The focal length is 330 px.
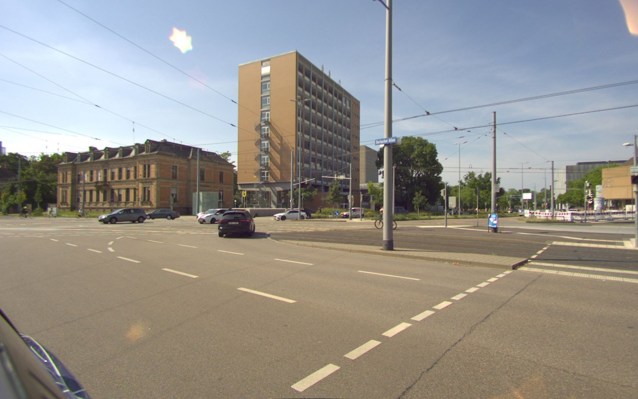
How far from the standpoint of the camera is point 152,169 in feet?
199

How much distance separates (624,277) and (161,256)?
1218 cm

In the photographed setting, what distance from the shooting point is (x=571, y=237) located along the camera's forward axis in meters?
17.4

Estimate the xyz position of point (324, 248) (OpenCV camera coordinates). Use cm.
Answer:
(40, 187, 1261)

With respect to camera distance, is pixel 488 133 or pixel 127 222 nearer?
pixel 488 133

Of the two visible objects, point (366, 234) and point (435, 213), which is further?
point (435, 213)

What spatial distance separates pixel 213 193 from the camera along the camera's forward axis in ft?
236

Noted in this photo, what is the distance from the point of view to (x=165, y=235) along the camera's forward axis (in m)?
20.1

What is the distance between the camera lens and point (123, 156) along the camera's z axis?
6692cm

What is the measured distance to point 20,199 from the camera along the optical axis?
212 feet

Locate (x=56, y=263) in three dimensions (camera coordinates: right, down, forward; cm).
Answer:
(-696, 171, 895)

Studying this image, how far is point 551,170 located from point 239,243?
41.6 m

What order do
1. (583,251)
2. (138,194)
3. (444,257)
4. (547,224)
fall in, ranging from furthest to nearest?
1. (138,194)
2. (547,224)
3. (583,251)
4. (444,257)

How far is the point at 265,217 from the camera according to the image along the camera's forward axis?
195 ft

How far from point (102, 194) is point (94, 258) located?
231 feet

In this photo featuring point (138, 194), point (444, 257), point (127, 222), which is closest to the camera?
point (444, 257)

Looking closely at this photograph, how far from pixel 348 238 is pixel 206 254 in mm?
9136

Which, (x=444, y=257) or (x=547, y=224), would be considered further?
(x=547, y=224)

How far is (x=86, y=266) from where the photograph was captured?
8.36m

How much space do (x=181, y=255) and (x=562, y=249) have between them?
594 inches

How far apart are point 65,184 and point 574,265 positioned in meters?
92.4

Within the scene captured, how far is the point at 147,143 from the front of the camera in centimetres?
6180

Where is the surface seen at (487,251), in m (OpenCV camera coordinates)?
(6.69, 2.01, 12.78)
